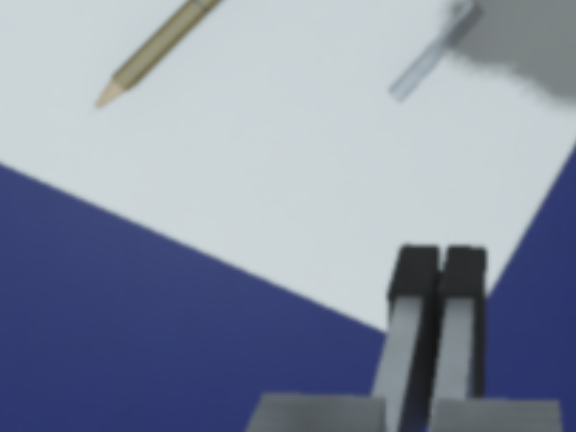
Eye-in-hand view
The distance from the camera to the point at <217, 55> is 372 millimetres.
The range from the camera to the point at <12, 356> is 1190 millimetres.
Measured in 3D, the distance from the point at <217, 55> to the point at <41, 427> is 957 millimetres.
